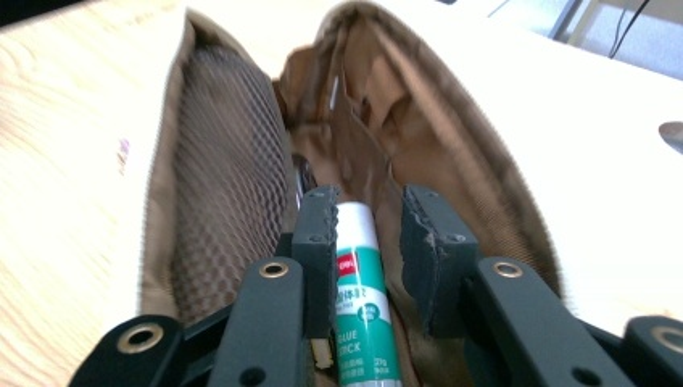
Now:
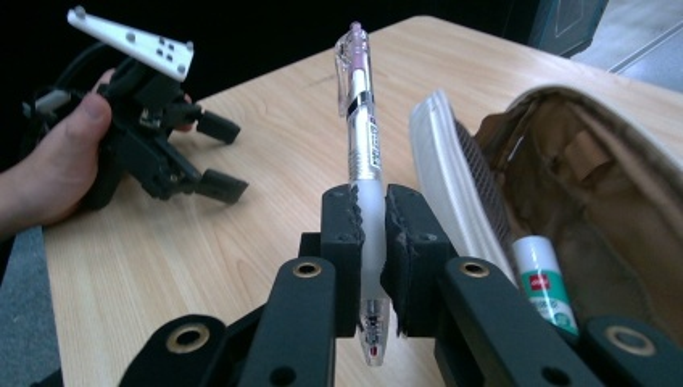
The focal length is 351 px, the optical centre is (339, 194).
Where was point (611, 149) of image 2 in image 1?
[404, 77]
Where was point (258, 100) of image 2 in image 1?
[23, 53]
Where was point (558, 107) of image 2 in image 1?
[362, 30]
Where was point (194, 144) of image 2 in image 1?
out of view
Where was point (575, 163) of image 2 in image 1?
[375, 102]
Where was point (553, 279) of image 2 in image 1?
[366, 257]
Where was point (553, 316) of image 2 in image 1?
[357, 309]
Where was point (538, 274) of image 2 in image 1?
[352, 254]
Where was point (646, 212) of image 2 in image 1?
[442, 160]
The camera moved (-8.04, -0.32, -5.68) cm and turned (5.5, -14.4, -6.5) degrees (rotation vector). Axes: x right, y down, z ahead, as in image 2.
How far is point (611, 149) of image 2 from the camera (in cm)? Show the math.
Match in image 1: (404, 77)
Lens distortion: small
Without the rotation = (404, 77) rotated by (-5.5, 14.4, 6.5) degrees = (511, 119)
Parallax in x = 511 - 611 = -100 px
Pixels from centre = 511 - 339 = 172 px
Depth = (focal length * move right - pixels from centre * move ahead) / parallax = (351 * (-8.04) - 172 * (-5.68)) / (-100) = (-2822.04 - (-976.96)) / (-100) = -1845.08 / (-100) = 18.5 cm
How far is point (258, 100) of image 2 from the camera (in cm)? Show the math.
Match in image 1: (23, 53)
Lens distortion: small
Without the rotation = (23, 53) rotated by (-5.5, 14.4, 6.5) degrees = (174, 86)
Parallax in x = 174 - 258 = -84 px
Pixels from centre = 174 - 339 = -165 px
Depth = (focal length * move right - pixels from centre * move ahead) / parallax = (351 * (-8.04) - (-165) * (-5.68)) / (-84) = (-2822.04 - 937.2) / (-84) = -3759.24 / (-84) = 44.8 cm
